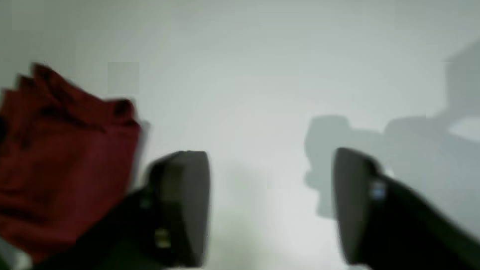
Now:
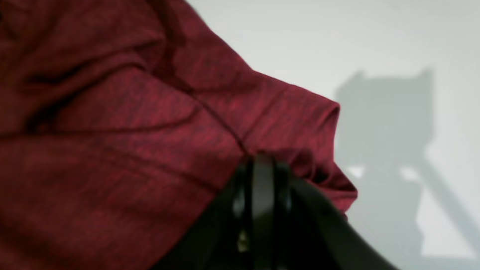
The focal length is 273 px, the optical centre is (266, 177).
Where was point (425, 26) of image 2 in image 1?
[173, 35]
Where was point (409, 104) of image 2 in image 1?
[176, 72]
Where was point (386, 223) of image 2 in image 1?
[181, 129]
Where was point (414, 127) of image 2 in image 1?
[180, 81]
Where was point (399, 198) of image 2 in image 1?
[183, 115]
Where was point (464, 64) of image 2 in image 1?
[191, 45]
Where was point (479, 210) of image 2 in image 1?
[213, 107]
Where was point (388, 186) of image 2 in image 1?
[178, 112]
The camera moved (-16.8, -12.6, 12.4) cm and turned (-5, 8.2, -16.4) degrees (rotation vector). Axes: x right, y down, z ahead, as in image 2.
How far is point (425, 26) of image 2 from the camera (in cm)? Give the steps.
Same point in image 1: (173, 35)
Lens distortion: small
Without the rotation = (173, 35) rotated by (5, -8.2, 16.4) degrees = (174, -34)
Shift in x = 174 - 425 = -251 px
Pixels from centre = 174 - 266 = -92 px
Depth = (focal length · move right - pixels from centre · move ahead) / shift = (273 · (-16.8) - (-92) · 12.4) / (-251) = (-4586.4 - (-1140.8)) / (-251) = -3445.6 / (-251) = 13.7 cm
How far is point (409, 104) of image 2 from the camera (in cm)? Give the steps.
Same point in image 1: (176, 72)
Lens distortion: small
Without the rotation = (176, 72) rotated by (5, -8.2, 16.4) degrees = (167, 8)
Shift in x = 167 - 409 = -242 px
Pixels from centre = 167 - 266 = -99 px
Depth = (focal length · move right - pixels from centre · move ahead) / shift = (273 · (-16.8) - (-99) · 12.4) / (-242) = (-4586.4 - (-1227.6)) / (-242) = -3358.8 / (-242) = 13.9 cm
